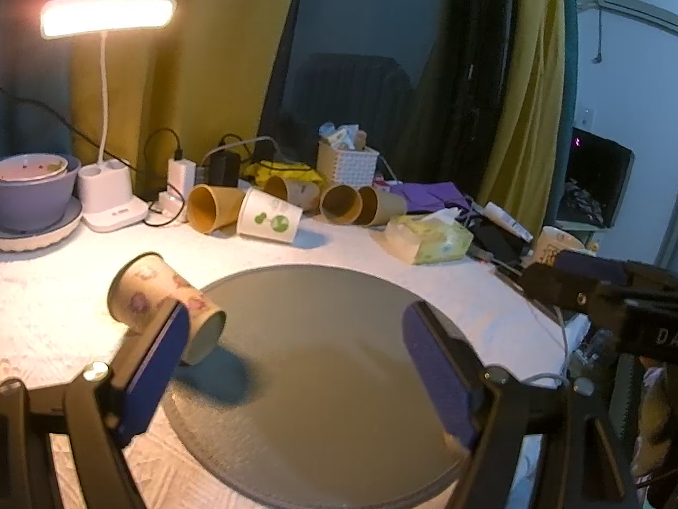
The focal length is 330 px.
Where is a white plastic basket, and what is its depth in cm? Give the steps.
Position in the image: (344, 167)
Edge pixels: (317, 161), (375, 169)
Span in the image = sqrt((375 - 317)^2 + (169 - 161)^2) = 59 px
True span ≈ 12.0 cm
Distance from the camera = focal length * true span / span in the image = 330 * 12.0 / 59 = 67.1 cm
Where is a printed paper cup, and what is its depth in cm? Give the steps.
Position in the image: (267, 215)
Edge pixels: (240, 208), (297, 226)
Span in the image = sqrt((297 - 240)^2 + (226 - 208)^2) = 60 px
True span ≈ 8.2 cm
Distance from the camera = focal length * true span / span in the image = 330 * 8.2 / 60 = 45.1 cm
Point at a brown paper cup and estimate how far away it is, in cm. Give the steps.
Position in the image: (381, 206)
Edge pixels: (379, 225), (384, 190)
Span in the image = sqrt((384 - 379)^2 + (225 - 190)^2) = 35 px
True span ≈ 6.0 cm
Distance from the camera = focal length * true span / span in the image = 330 * 6.0 / 35 = 56.6 cm
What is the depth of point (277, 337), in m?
0.30
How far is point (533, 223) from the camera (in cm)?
100.1
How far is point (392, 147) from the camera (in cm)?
108.3
